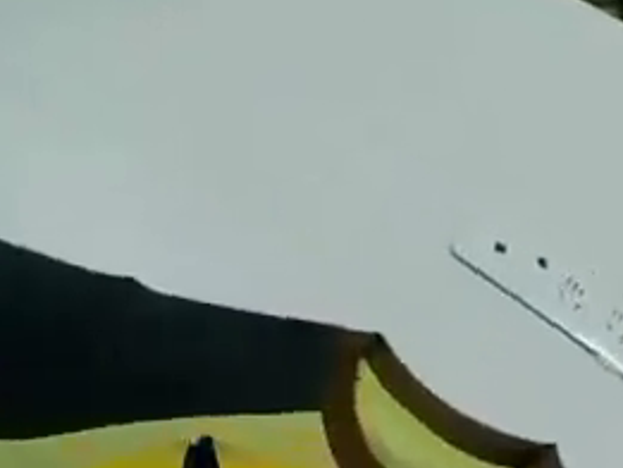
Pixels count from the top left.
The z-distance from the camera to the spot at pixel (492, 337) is 28.9 cm.
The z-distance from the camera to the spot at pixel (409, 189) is 36.1 cm.
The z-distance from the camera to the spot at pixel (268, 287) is 29.9 cm.
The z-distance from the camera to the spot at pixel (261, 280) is 30.2 cm.
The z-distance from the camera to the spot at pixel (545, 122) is 43.1 cm.
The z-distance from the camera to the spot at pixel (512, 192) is 36.8 cm.
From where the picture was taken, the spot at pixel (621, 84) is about 50.4 cm away.
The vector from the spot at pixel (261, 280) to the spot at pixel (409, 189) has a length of 13.1 cm.
